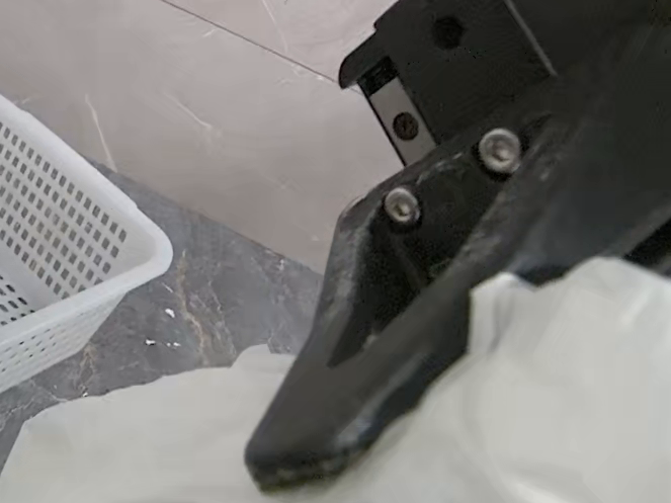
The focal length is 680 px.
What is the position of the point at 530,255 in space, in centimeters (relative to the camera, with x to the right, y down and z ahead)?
(2.2, 0.0, 8.8)

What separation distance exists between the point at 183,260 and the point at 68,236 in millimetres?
185

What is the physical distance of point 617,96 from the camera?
0.102 metres

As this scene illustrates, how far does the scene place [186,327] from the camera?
0.598 meters

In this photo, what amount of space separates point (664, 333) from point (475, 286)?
20 millimetres

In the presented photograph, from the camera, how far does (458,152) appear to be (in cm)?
12.1

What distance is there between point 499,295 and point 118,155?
0.763 m

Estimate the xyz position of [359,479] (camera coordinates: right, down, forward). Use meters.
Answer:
(0.002, 0.022, 0.074)

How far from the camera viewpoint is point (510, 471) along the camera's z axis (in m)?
0.068

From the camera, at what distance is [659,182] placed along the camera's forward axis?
0.329ft

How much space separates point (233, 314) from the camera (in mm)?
645

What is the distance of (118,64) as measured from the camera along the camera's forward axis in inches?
28.91

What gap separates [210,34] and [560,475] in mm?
721

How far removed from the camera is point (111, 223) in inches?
19.13

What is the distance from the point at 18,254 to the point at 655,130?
0.508 metres

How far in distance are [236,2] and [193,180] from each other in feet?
0.668

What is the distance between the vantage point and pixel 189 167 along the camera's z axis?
792 millimetres

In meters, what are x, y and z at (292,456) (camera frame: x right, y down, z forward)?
(-0.005, 0.020, 0.075)
